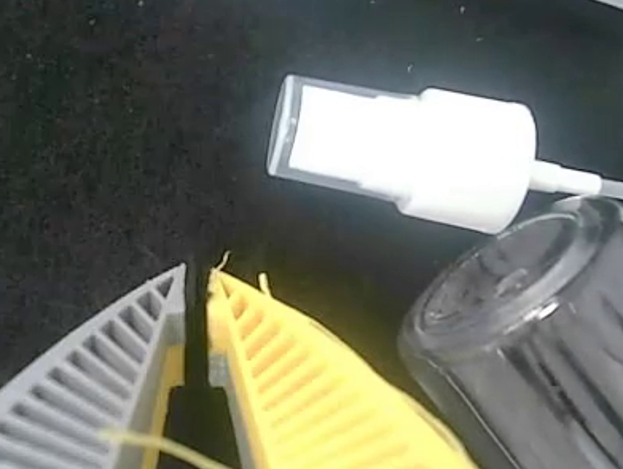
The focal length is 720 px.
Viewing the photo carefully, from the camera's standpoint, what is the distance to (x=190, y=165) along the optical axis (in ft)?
0.43

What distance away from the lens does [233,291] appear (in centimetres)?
12.5

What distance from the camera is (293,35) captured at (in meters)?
0.13

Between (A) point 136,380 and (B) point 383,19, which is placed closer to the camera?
(A) point 136,380

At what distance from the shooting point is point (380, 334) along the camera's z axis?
13.7cm

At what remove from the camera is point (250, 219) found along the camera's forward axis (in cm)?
13.4

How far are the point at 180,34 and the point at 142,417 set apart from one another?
0.228 ft

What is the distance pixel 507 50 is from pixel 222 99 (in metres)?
0.06

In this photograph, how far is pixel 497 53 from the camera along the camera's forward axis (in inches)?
5.40

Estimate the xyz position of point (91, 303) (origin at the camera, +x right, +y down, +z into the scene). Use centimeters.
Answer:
(-4.0, 1.3, 13.0)

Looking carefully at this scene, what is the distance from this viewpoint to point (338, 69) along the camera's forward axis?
0.13 meters

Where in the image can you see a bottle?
[590,370]

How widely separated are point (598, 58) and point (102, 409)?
110mm

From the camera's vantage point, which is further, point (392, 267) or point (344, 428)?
point (392, 267)

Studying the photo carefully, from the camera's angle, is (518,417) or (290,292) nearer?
(518,417)

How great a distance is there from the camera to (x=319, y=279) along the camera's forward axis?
136 mm

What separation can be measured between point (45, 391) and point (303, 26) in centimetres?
7.7

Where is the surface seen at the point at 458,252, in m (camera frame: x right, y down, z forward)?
(0.027, 0.003, 0.138)
